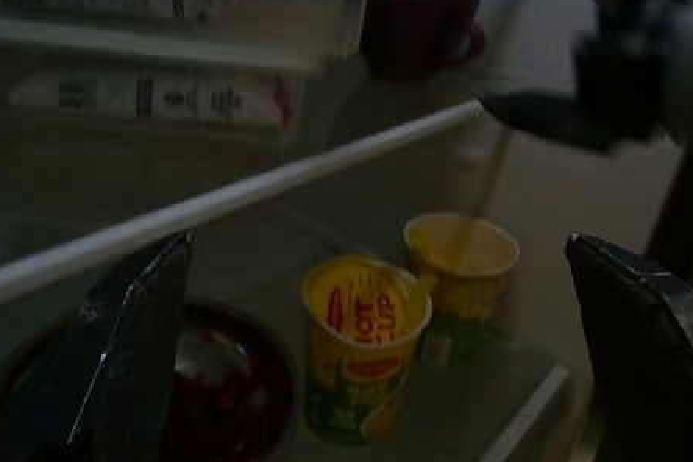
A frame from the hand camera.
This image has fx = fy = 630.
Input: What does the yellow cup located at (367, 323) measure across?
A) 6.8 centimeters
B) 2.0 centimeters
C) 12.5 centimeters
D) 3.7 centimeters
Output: A
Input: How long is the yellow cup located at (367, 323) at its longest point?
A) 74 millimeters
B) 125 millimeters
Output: B
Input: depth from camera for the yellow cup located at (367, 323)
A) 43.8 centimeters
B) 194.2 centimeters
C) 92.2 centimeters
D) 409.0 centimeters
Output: A
